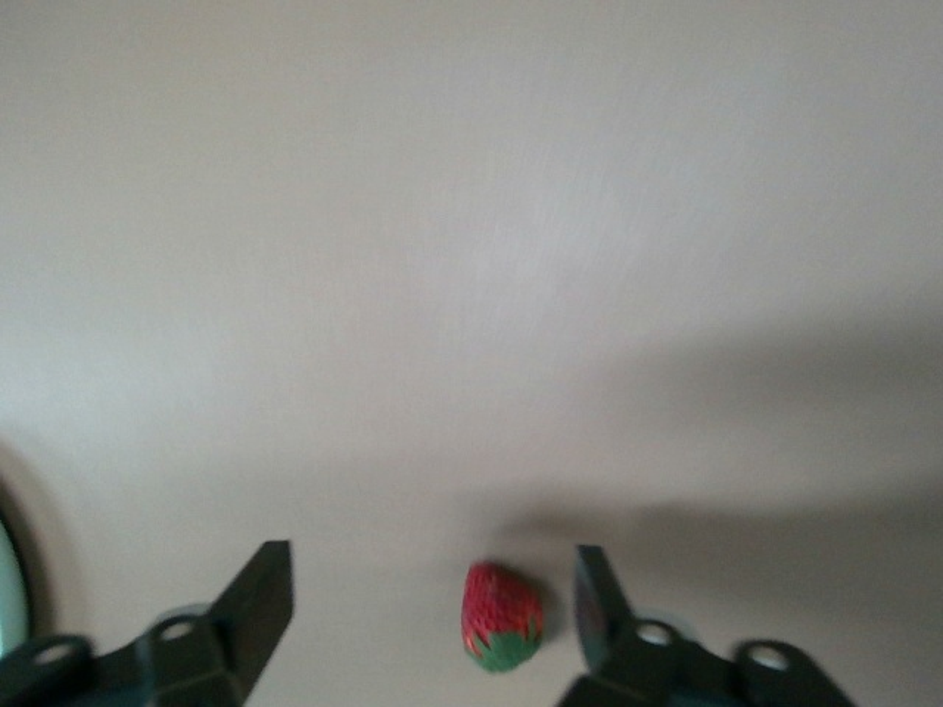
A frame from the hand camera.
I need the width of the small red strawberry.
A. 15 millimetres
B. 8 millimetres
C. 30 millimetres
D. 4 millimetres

C

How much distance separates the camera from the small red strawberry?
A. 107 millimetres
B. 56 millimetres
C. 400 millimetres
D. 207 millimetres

D

